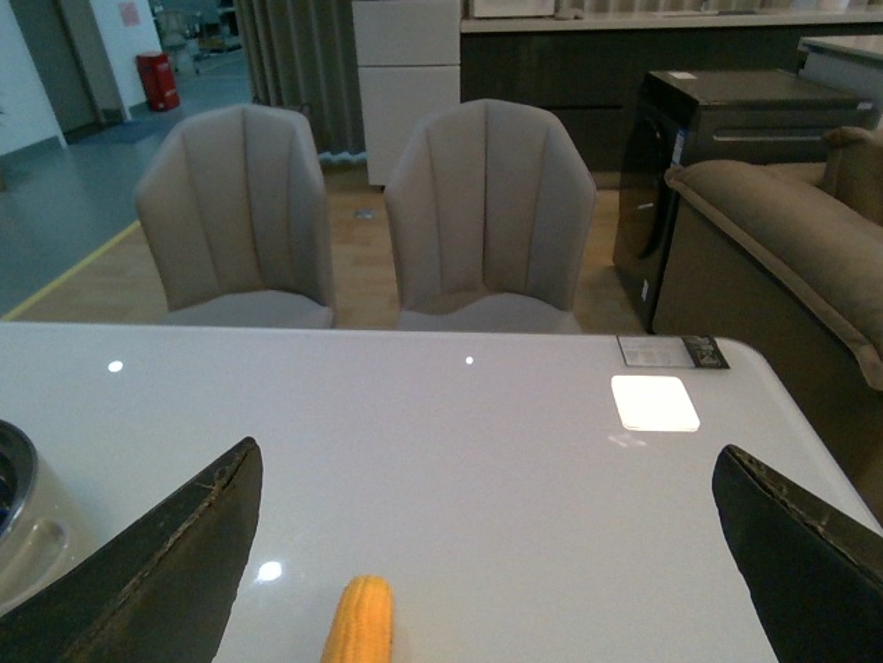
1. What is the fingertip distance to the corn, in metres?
0.323 m.
